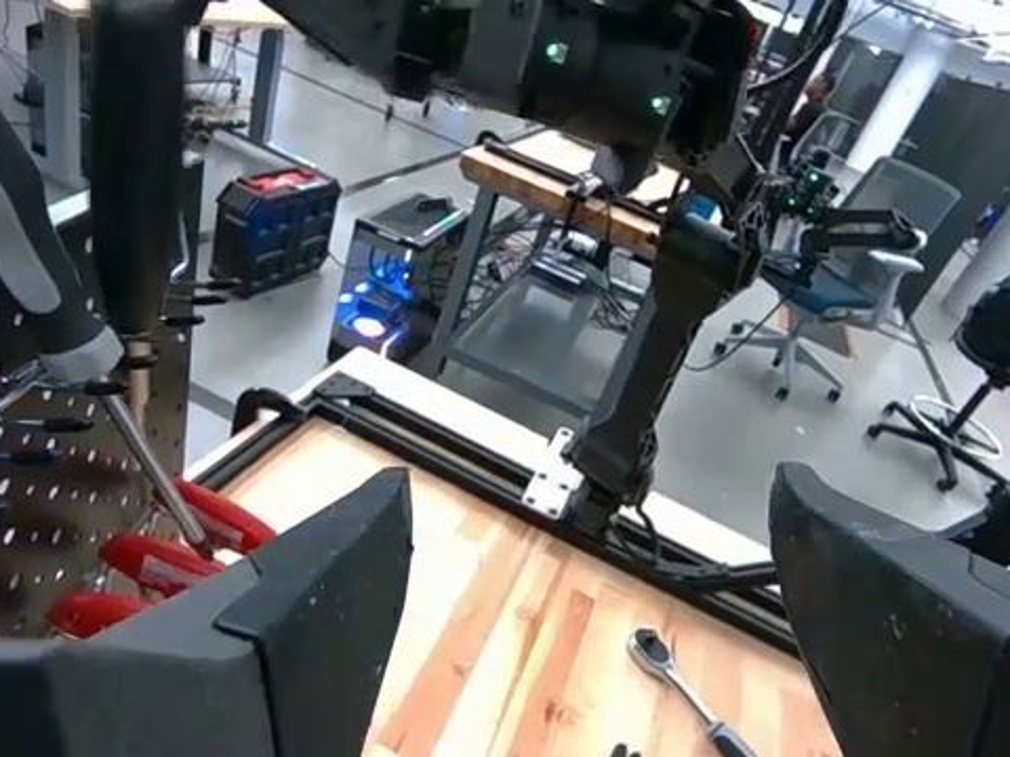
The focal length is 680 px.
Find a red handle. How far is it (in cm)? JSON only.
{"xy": [160, 564], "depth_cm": 31.2}
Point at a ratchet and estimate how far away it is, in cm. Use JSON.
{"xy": [647, 648], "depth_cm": 71.0}
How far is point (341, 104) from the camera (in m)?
4.70
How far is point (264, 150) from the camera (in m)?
3.58
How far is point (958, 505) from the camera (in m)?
3.07
